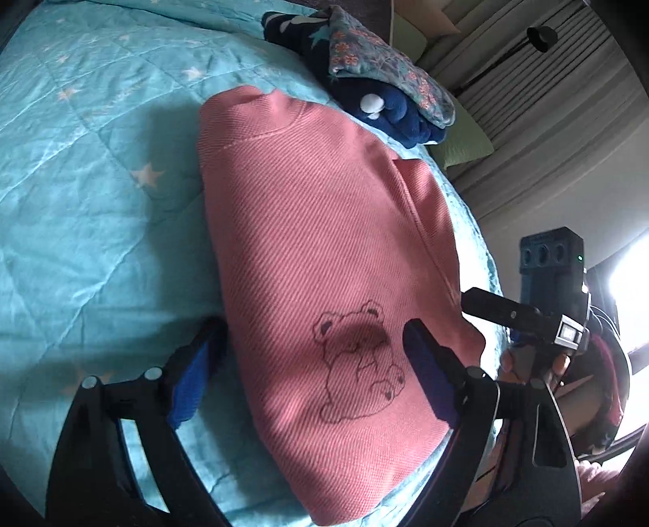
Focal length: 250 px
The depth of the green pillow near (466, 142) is 0.787 m.
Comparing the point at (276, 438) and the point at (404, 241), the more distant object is the point at (404, 241).
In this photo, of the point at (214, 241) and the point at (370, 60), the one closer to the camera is the point at (214, 241).
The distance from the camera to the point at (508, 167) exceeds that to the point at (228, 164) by 0.713 m.
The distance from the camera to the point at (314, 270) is 0.101 m.
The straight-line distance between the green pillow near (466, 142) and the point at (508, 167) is 0.267 m.
